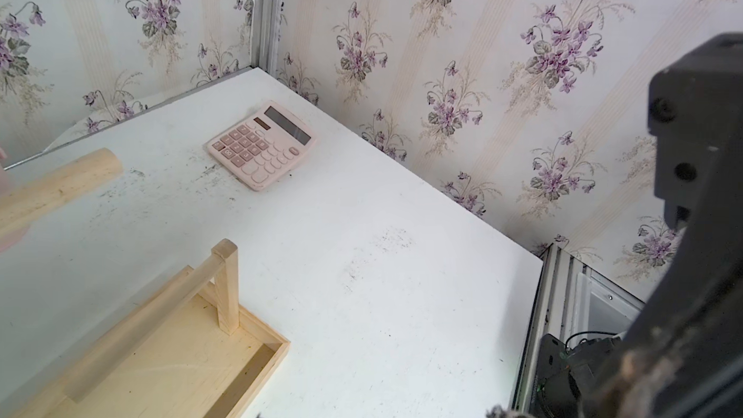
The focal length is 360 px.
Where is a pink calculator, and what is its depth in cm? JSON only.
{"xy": [267, 143], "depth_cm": 59.9}
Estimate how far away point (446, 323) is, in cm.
53.3
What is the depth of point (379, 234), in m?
0.592
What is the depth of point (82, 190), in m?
0.213
